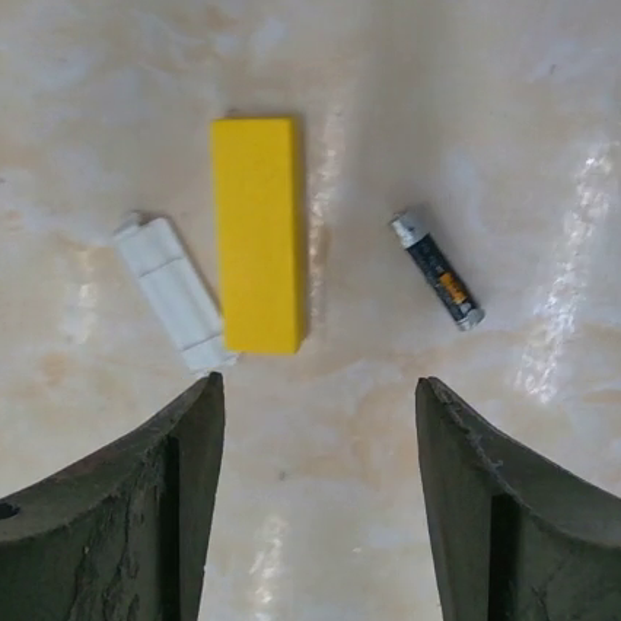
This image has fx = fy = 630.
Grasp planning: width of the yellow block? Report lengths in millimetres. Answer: 27 mm
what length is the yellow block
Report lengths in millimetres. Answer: 74 mm
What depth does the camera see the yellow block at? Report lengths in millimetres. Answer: 189 mm
